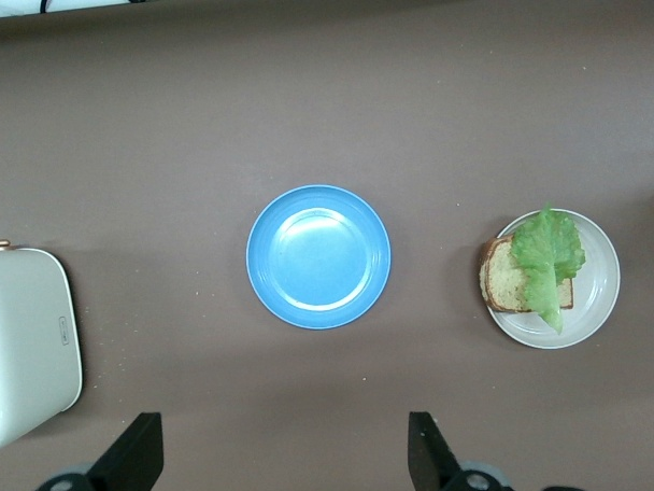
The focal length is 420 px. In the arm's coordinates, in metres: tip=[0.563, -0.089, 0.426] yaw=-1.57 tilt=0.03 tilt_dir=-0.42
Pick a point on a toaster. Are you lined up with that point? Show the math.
Toaster: pixel (24, 370)
Going straight down, the gripper lands at: (303, 288)
Offset right in the image ≈ -0.315 m
Offset up in the image ≈ -0.071 m
Image right, in the arm's axes = (cos(yaw), sin(yaw)) = (cos(-1.57), sin(-1.57)) = (0.001, -1.000)
Image up, in the arm's axes = (-sin(yaw), cos(yaw)) = (1.000, 0.001)
Move = offset right * image right + offset up * image up = -0.315 * (0.001, -1.000) + (-0.071) * (1.000, 0.001) = (-0.071, 0.315) m
Goal = tip + move = (0.563, -0.089) + (-0.071, 0.315) = (0.492, 0.226) m
Length of the move = sqrt((-0.071)^2 + 0.315^2) = 0.323 m
Lined up (within 0.02 m)? 0.323 >= 0.02, so no
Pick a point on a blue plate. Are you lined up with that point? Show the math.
Blue plate: pixel (317, 242)
Going straight down, the gripper lands at: (303, 288)
Offset right in the image ≈ 0.022 m
Offset up in the image ≈ 0.064 m
Image right, in the arm's axes = (cos(yaw), sin(yaw)) = (cos(-1.57), sin(-1.57)) = (0.001, -1.000)
Image up, in the arm's axes = (-sin(yaw), cos(yaw)) = (1.000, 0.001)
Move = offset right * image right + offset up * image up = 0.022 * (0.001, -1.000) + 0.064 * (1.000, 0.001) = (0.064, -0.022) m
Goal = tip + move = (0.563, -0.089) + (0.064, -0.022) = (0.627, -0.111) m
Length of the move = sqrt(0.064^2 + (-0.022)^2) = 0.068 m
Lined up (within 0.02 m)? 0.068 >= 0.02, so no
